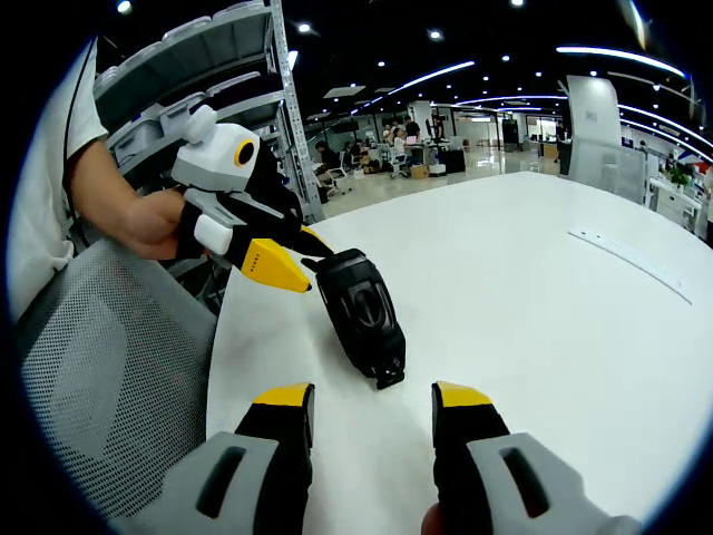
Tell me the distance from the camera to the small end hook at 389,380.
Approximately 0.165 m
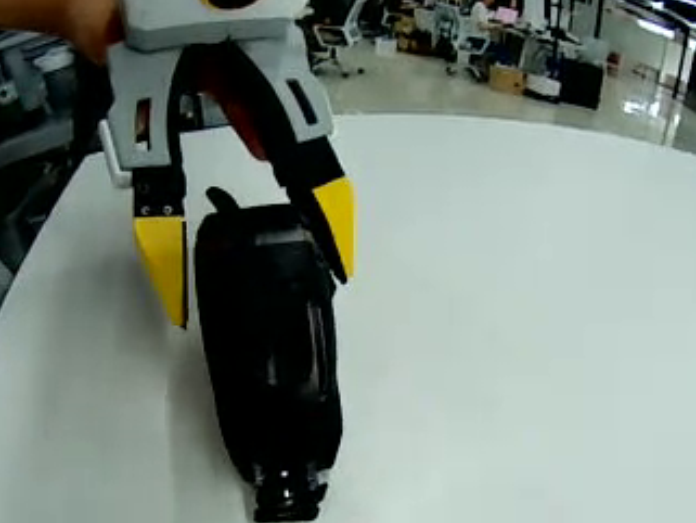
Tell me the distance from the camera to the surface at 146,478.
Approximately 0.157 m
